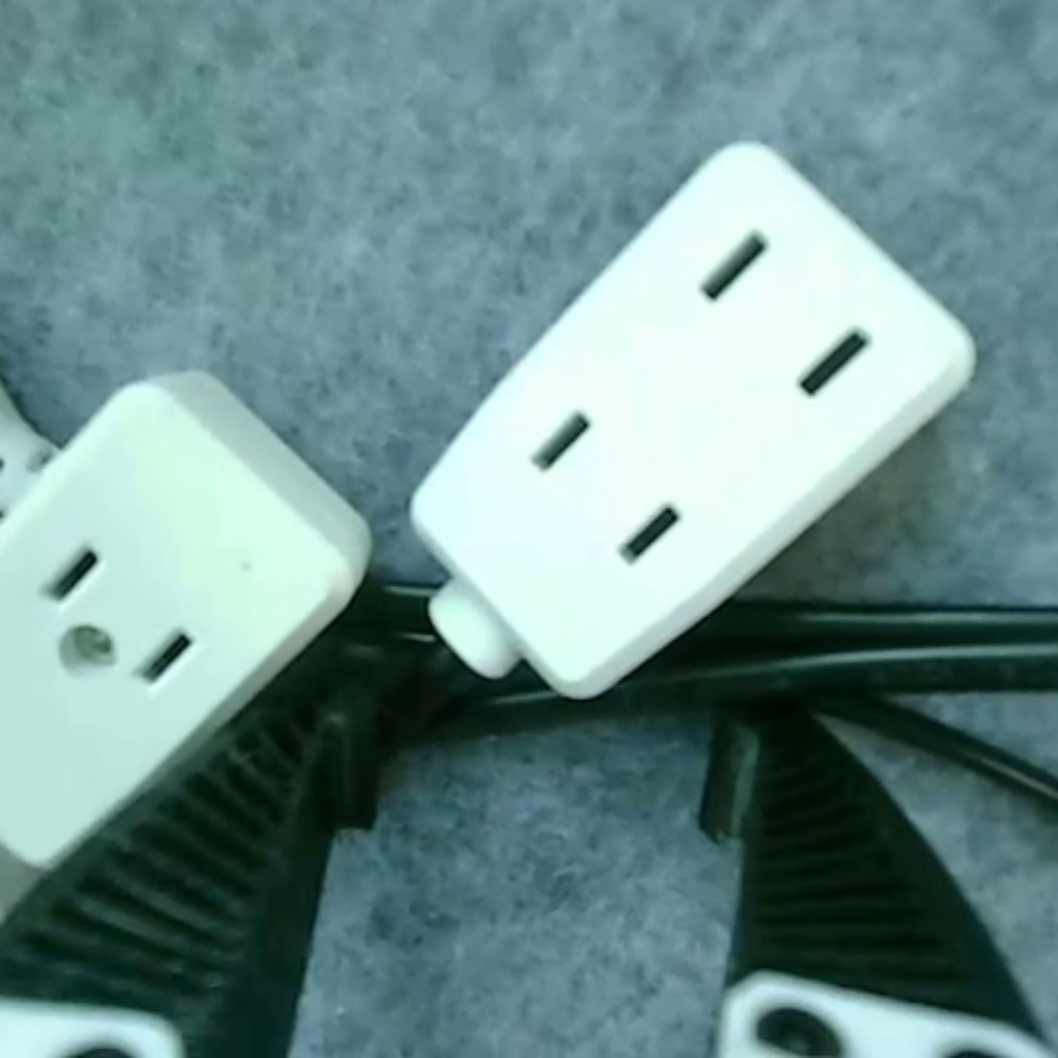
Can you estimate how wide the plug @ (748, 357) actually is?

~0.035 m

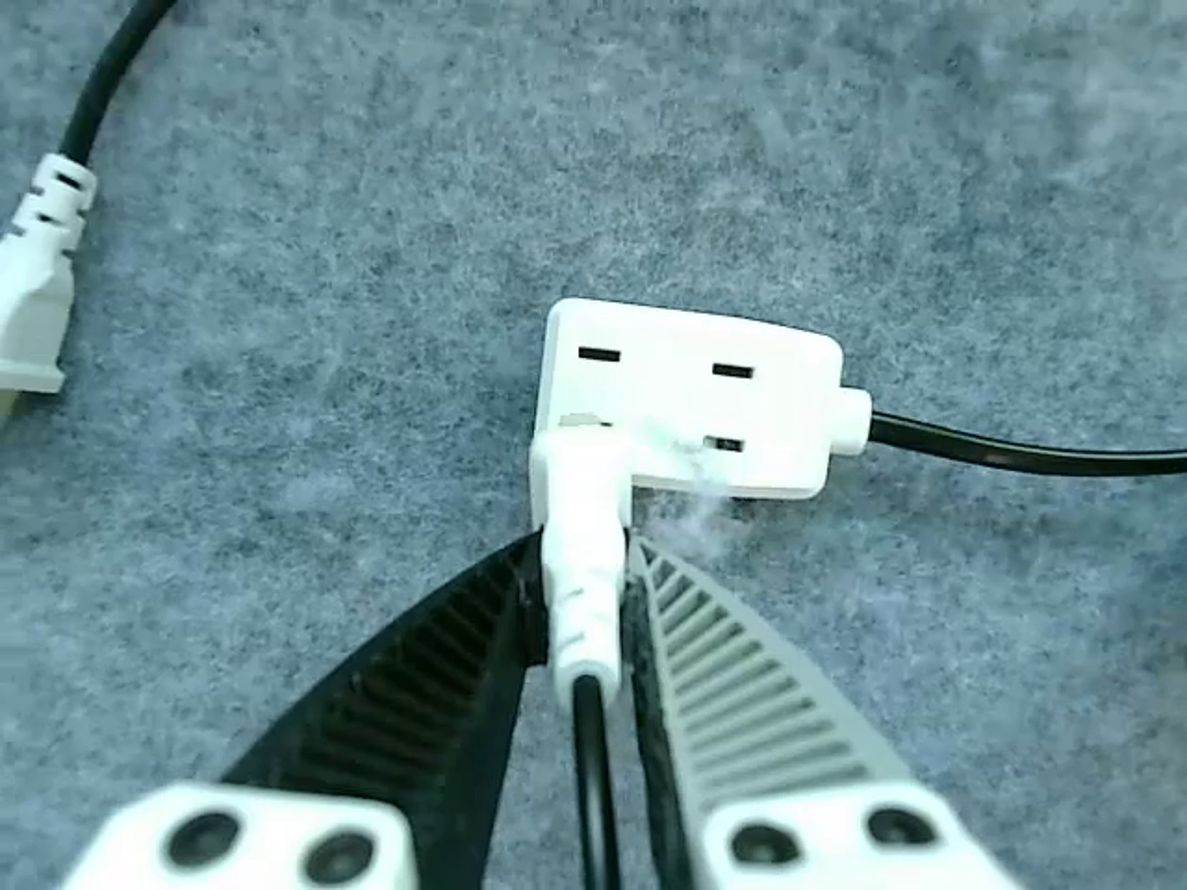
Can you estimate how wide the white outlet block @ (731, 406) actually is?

~0.029 m

